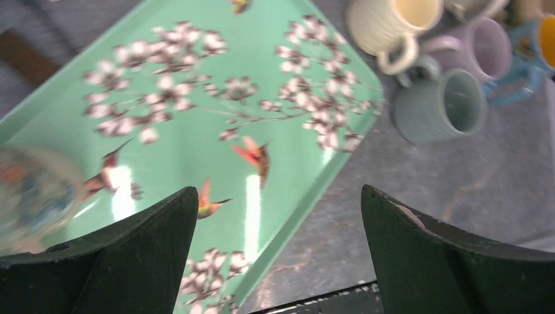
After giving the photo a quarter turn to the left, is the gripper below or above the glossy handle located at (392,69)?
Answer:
below
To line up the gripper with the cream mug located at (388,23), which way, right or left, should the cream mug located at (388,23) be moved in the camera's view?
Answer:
left
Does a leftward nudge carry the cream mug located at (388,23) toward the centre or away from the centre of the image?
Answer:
toward the centre
